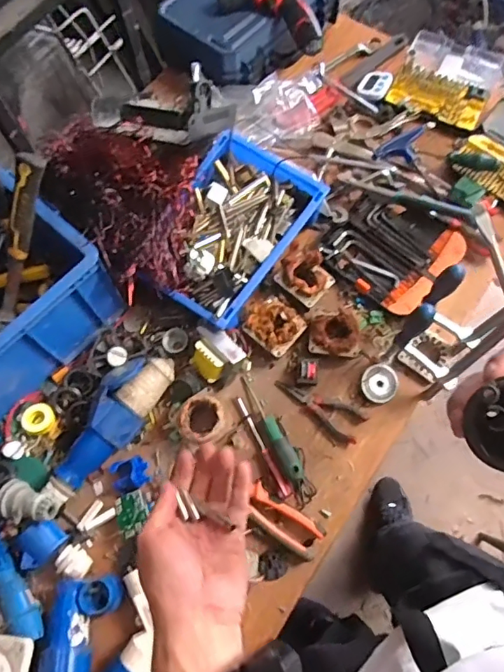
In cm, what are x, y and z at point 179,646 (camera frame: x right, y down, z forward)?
(-4.5, 19.4, 30.6)

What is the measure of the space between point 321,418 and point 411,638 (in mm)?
362

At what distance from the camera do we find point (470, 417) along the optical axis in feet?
0.736

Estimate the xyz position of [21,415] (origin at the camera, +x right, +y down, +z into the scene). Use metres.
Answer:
(-0.362, 0.125, 0.789)

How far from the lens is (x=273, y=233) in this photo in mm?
848

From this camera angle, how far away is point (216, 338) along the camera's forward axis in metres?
0.789

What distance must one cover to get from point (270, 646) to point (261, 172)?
0.748m

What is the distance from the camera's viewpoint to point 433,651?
45.0 cm

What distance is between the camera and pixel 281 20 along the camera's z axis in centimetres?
100.0

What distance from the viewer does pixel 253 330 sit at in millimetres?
813

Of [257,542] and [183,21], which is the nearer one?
[257,542]

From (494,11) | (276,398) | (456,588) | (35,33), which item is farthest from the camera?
(494,11)

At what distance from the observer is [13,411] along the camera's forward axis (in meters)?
0.792

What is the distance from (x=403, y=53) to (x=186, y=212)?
62.4 centimetres

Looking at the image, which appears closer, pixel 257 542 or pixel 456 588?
pixel 456 588

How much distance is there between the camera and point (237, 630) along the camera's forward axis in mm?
326

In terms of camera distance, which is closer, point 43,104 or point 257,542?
point 257,542

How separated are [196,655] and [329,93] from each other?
105.3 cm

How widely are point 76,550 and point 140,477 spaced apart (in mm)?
136

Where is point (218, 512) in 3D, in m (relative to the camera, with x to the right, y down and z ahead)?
(-0.027, 0.144, 0.402)

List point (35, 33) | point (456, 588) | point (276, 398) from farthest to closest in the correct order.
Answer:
1. point (35, 33)
2. point (276, 398)
3. point (456, 588)

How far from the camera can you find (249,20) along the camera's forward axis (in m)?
0.997

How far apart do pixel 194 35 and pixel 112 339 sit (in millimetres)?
621
